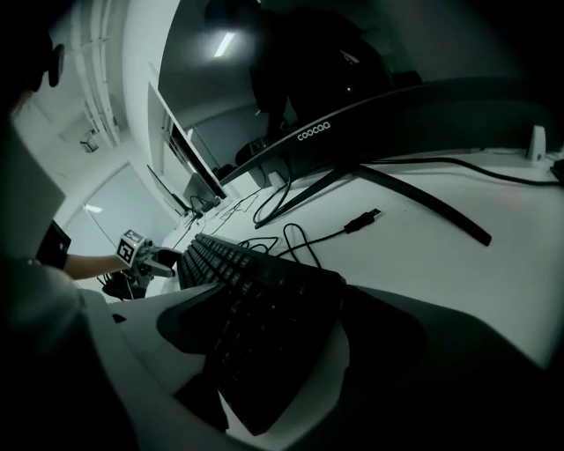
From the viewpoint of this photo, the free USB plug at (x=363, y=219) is five inches away.
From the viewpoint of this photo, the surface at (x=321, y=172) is eleven inches away.
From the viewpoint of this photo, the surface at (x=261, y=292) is four inches away.
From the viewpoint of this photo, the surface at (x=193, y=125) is nine inches away.
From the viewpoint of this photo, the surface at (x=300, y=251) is six inches away.
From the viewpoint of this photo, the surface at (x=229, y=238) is twelve inches away.
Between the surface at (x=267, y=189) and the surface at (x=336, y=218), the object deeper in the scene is the surface at (x=267, y=189).
